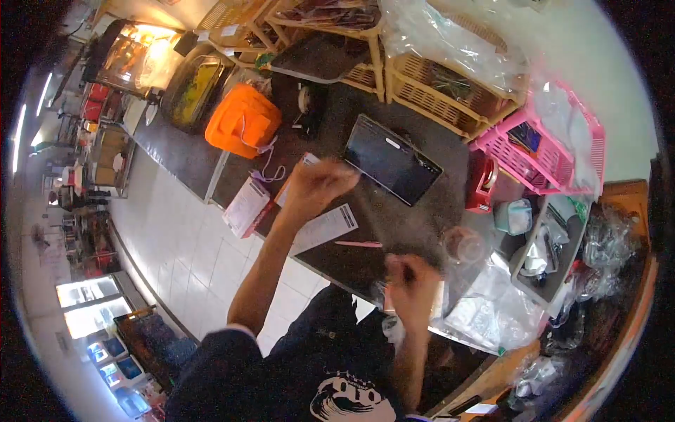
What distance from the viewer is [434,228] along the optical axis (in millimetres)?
603

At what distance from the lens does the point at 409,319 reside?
27.4cm

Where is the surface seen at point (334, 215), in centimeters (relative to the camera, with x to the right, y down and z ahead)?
(-0.8, 2.1, 65.6)

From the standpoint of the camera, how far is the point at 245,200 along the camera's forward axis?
63.7 centimetres

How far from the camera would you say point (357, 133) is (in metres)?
0.615

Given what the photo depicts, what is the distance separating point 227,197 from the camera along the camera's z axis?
0.727 m

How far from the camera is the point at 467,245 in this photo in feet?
1.366

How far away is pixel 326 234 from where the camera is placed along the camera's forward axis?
66.4 centimetres

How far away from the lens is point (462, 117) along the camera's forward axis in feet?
1.823

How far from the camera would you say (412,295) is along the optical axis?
0.928 feet

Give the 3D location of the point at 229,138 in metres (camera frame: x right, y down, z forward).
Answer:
(-0.311, -0.203, 0.548)

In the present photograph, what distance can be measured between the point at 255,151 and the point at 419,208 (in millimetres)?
535

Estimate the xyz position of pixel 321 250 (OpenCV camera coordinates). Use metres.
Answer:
(-0.049, 0.132, 0.668)

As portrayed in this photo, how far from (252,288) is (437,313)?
46.7 cm

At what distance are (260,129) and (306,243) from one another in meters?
0.382

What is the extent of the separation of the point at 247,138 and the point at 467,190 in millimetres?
674

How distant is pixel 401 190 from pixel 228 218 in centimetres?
55.8
